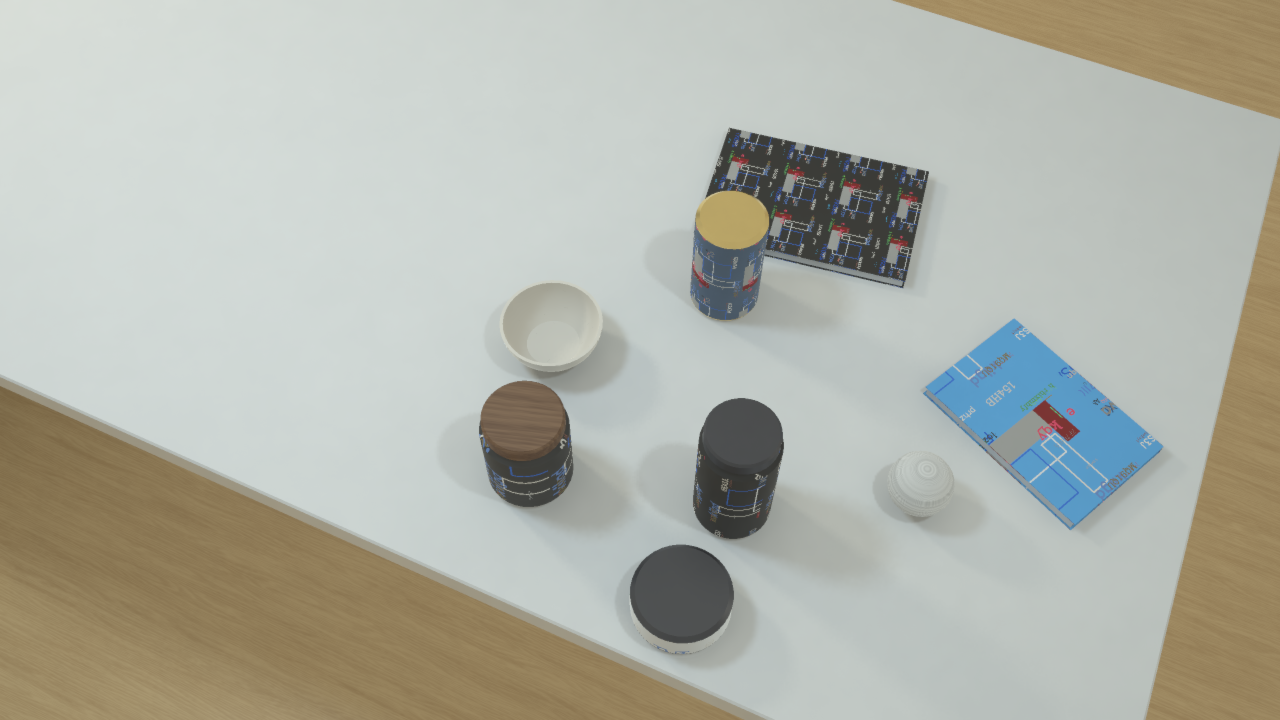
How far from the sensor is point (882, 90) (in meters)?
1.346

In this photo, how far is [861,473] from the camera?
1.099 meters

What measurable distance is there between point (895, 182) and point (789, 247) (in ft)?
0.463

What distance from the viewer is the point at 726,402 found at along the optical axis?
0.980 metres

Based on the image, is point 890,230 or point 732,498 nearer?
point 732,498

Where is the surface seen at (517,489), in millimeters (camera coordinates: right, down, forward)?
(-104, 110, 1046)

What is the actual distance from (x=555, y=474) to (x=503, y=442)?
0.064 meters

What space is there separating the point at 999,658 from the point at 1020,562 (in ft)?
0.294

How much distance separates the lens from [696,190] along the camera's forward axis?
4.167ft

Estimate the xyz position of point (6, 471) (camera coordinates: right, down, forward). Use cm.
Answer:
(-94.5, 16.6, 183.9)

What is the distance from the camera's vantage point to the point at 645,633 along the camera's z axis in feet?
3.281

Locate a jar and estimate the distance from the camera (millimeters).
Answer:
(737, 467), 952 millimeters

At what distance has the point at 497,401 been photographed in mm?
1020

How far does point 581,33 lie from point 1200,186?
68.3 centimetres

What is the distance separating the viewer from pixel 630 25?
1397mm

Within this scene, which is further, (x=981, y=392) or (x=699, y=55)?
(x=699, y=55)

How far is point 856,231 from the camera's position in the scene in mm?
1228

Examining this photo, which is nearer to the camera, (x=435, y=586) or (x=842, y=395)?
(x=842, y=395)
